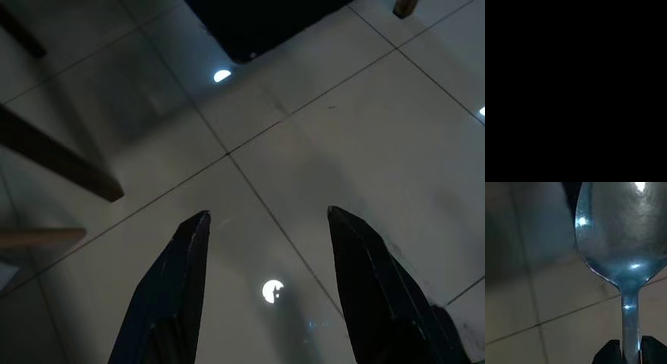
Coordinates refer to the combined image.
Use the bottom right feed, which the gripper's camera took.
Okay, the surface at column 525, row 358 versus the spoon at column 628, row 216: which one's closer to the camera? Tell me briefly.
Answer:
That would be the spoon at column 628, row 216.
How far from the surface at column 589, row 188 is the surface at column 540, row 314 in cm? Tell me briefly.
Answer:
Straight line: 82.6 cm.
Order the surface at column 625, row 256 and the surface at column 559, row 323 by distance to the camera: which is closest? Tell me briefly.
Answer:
Going with the surface at column 625, row 256.
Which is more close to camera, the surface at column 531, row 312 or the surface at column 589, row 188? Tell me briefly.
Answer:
The surface at column 589, row 188 is closer.
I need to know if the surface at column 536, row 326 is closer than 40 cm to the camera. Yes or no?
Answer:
No
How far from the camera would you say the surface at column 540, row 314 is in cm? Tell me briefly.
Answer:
Around 93.6 cm.
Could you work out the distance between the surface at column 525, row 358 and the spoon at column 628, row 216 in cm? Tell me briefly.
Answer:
Close to 79.4 cm.
